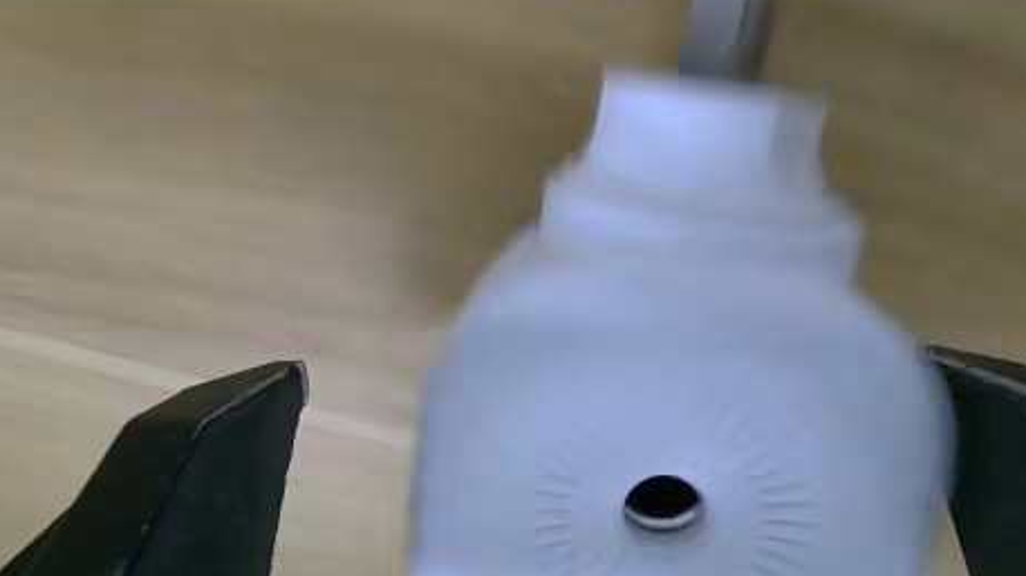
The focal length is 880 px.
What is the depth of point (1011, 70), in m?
0.109
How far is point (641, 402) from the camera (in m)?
0.082
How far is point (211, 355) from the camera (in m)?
0.129
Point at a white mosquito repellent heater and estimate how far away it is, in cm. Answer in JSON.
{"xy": [686, 447], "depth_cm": 8.3}
